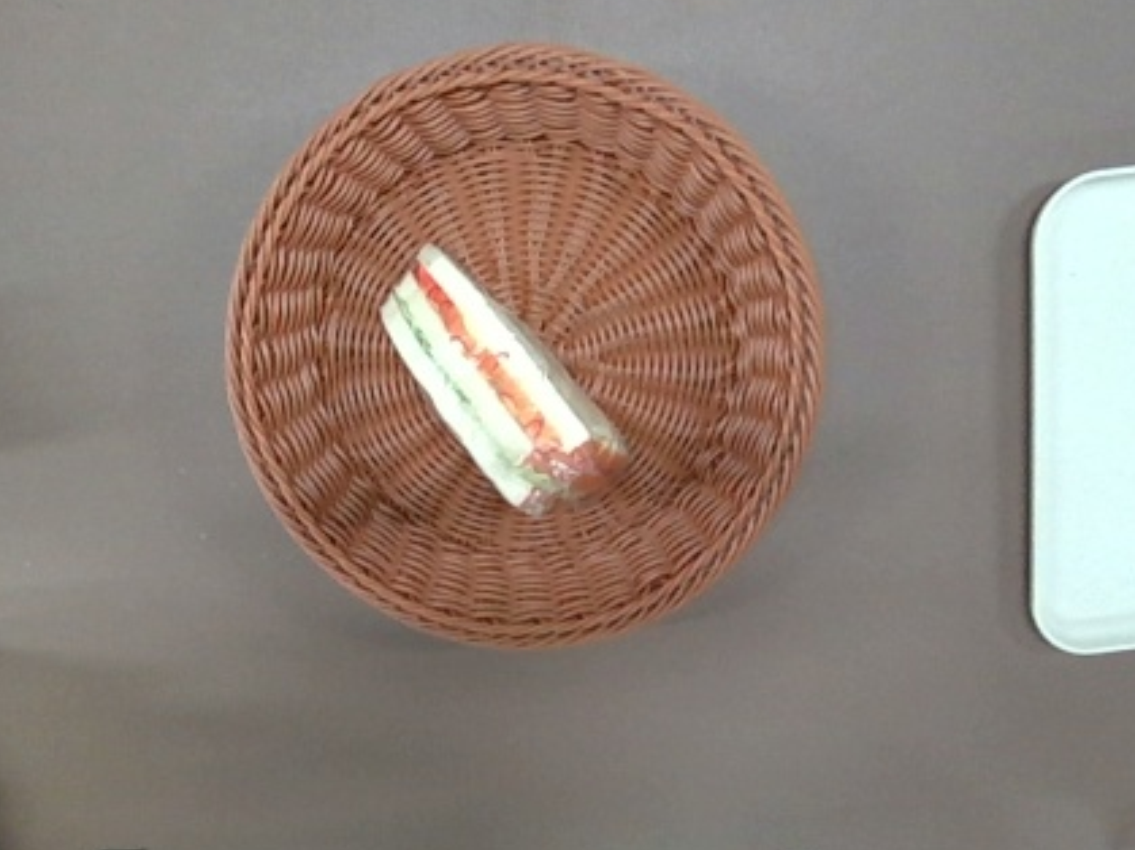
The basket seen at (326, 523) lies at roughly 54.5 cm from the camera.
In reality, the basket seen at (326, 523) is 29.0 cm wide.
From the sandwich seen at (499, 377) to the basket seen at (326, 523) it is 13.4 cm.
